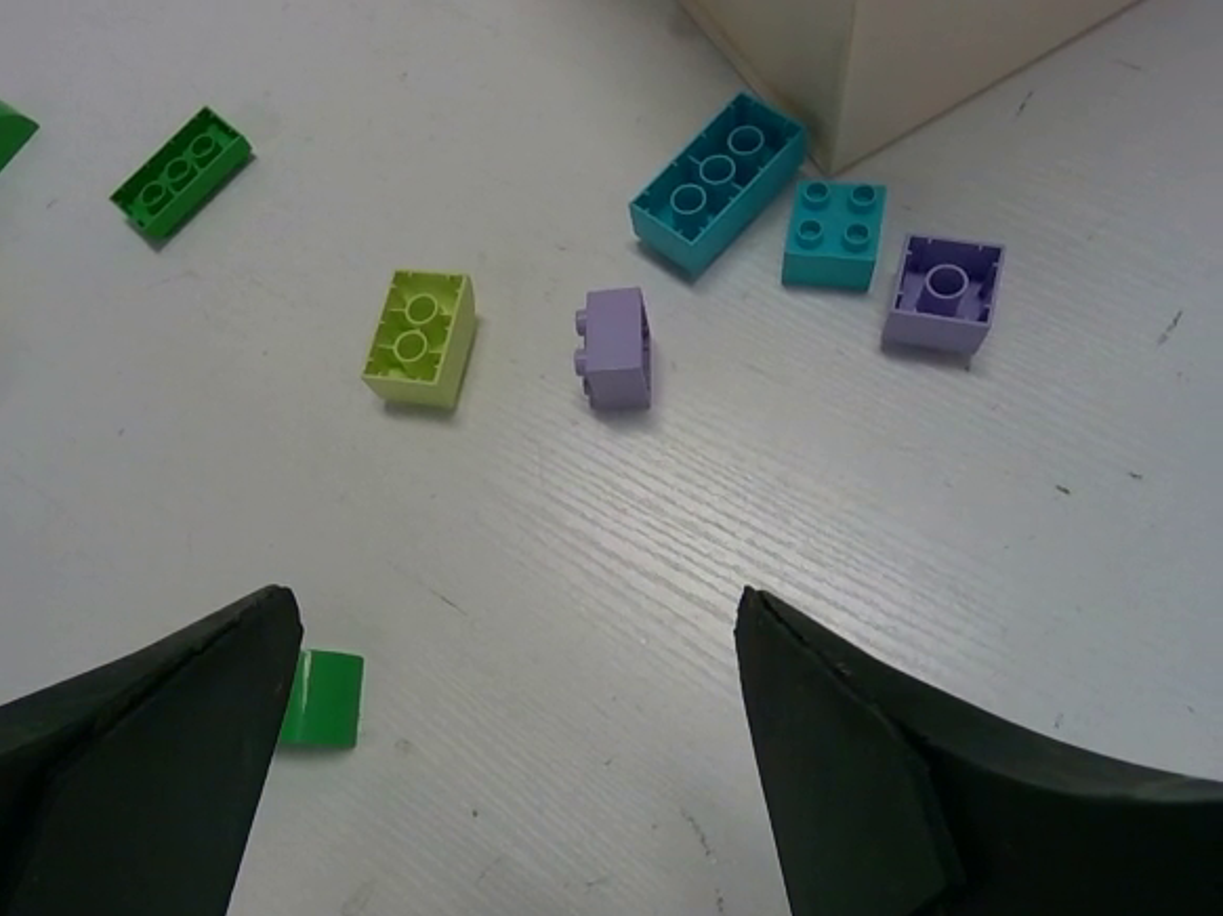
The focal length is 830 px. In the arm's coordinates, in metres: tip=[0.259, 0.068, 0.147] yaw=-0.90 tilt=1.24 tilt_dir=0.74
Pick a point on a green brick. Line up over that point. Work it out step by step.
Green brick: pixel (427, 326)
Where the gripper would land: (613, 704)
Gap right in the picture ≈ -0.065 m
Gap up in the picture ≈ 0.138 m
Picture right, in the arm's axes = (cos(yaw), sin(yaw)) = (cos(-0.90), sin(-0.90)) = (0.622, -0.783)
Picture up, in the arm's axes = (-sin(yaw), cos(yaw)) = (0.783, 0.622)
Move = gap right × picture right + gap up × picture up = -0.065 × (0.622, -0.783) + 0.138 × (0.783, 0.622) = (0.068, 0.137) m
Goal = tip + move = (0.259, 0.068) + (0.068, 0.137) = (0.327, 0.205) m
Distance to move = √(0.068² + 0.137²) = 0.153 m
Lined up already (within 0.02 m)? 0.153 ≥ 0.02, so no
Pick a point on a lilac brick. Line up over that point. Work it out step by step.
Lilac brick: pixel (614, 366)
Where the gripper would land: (613, 704)
Gap right in the picture ≈ 0.006 m
Gap up in the picture ≈ 0.107 m
Picture right, in the arm's axes = (cos(yaw), sin(yaw)) = (cos(-0.90), sin(-0.90)) = (0.622, -0.783)
Picture up, in the arm's axes = (-sin(yaw), cos(yaw)) = (0.783, 0.622)
Move = gap right × picture right + gap up × picture up = 0.006 × (0.622, -0.783) + 0.107 × (0.783, 0.622) = (0.088, 0.062) m
Goal = tip + move = (0.259, 0.068) + (0.088, 0.062) = (0.347, 0.130) m
Distance to move = √(0.088² + 0.062²) = 0.108 m
Lined up already (within 0.02 m)? 0.108 ≥ 0.02, so no
